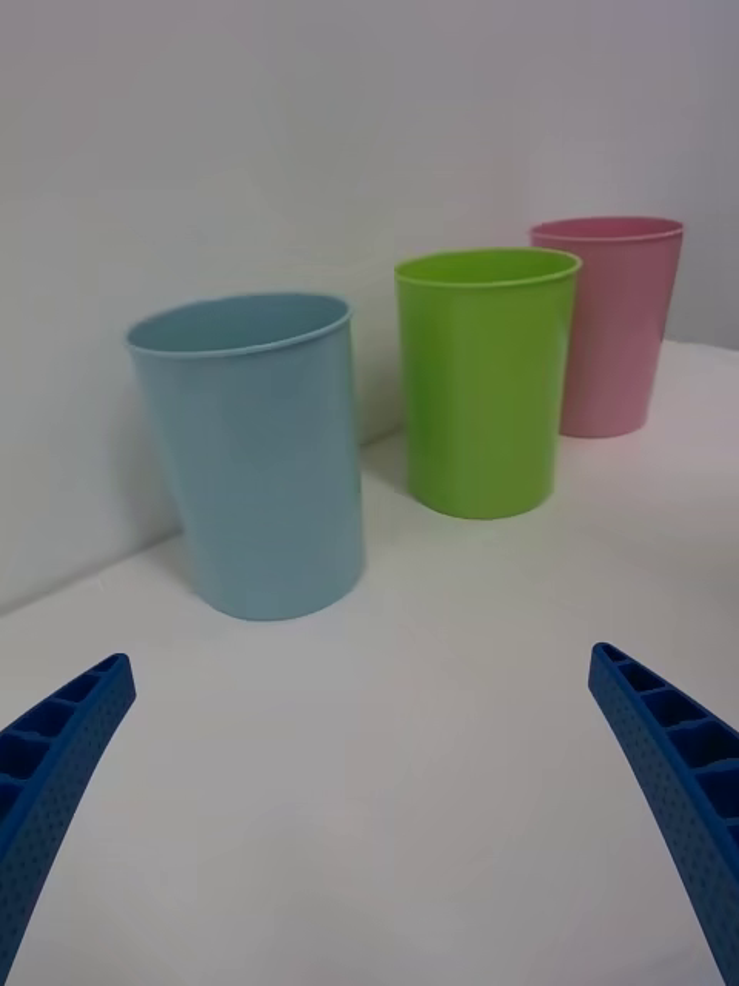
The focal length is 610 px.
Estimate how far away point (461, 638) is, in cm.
44.8
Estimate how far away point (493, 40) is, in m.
0.614
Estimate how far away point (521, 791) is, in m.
0.336
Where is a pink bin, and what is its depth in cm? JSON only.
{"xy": [624, 288], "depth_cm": 61.6}
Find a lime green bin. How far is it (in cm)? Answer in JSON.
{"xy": [484, 358], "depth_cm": 50.2}
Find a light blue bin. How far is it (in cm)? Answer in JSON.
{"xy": [254, 429], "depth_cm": 39.6}
